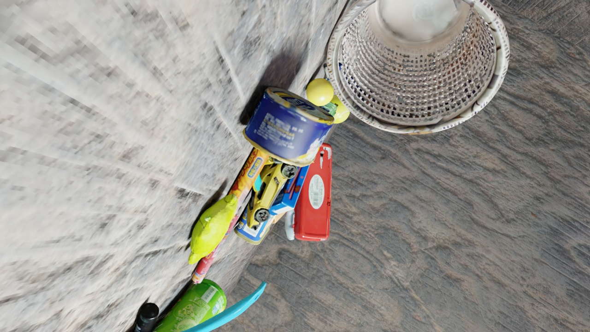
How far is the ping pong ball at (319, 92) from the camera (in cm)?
61.7
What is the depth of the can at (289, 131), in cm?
42.8
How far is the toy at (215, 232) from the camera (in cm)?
49.4
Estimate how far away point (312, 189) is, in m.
0.815
